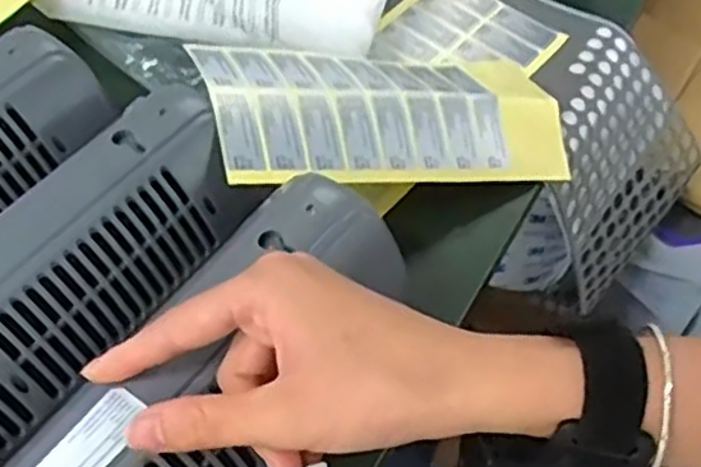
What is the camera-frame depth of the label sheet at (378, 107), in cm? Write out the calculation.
Opposite edges: (214, 113), (559, 113)
Actual size parallel to the image plane: about 19.0 cm
Size in the image = 559 - 214 = 345 px
Focal length: about 770 px
Distance from the camera = focal length * actual size / size in the image = 770 * 19.0 / 345 = 42.4 cm
